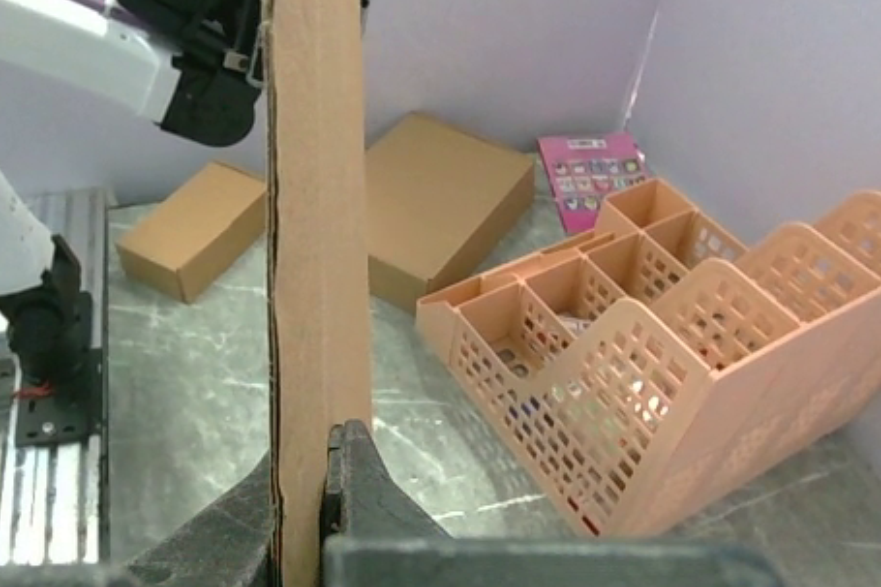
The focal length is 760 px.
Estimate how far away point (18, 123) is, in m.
0.910
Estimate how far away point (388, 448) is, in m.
0.743
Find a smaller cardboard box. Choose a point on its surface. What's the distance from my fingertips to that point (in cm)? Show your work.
Where the fingertips would meet: at (345, 421), depth: about 14.9 cm
Smaller cardboard box: at (198, 233), depth: about 87.0 cm
Ahead = object depth - fingertip depth = 87.0 - 14.9 = 72.1 cm
Right of the fingertips: about -18.3 cm
Down from the fingertips: about -13.3 cm
Total distance = sqrt(ahead^2 + right^2 + down^2) = sqrt(72.1^2 + (-18.3)^2 + (-13.3)^2) = 75.6 cm
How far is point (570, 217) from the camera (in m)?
0.959
